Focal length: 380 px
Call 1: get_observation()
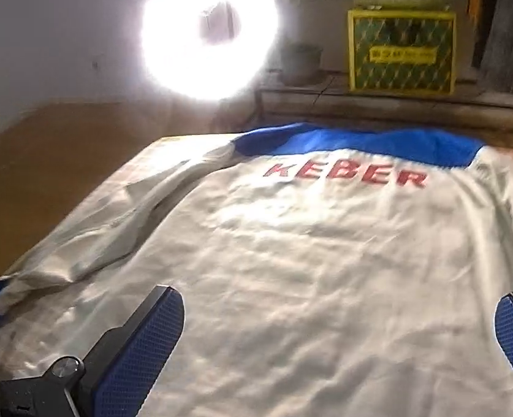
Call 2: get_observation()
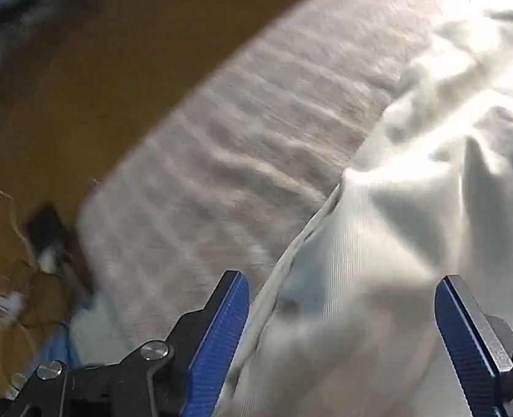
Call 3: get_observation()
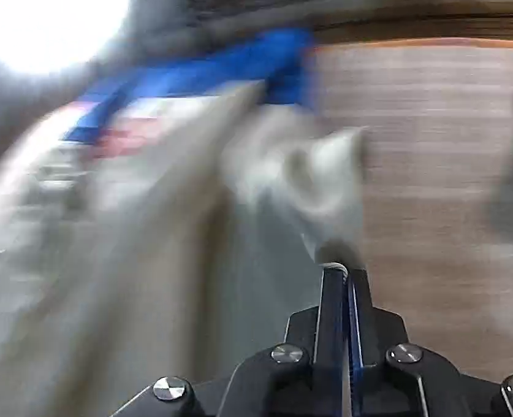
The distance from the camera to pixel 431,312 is 0.15 metres.
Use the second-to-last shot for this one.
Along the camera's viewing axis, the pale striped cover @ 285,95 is 0.33 metres out.
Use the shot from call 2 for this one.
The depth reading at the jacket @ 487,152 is 0.17 metres.
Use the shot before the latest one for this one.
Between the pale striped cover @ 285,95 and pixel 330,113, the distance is 0.05 metres.
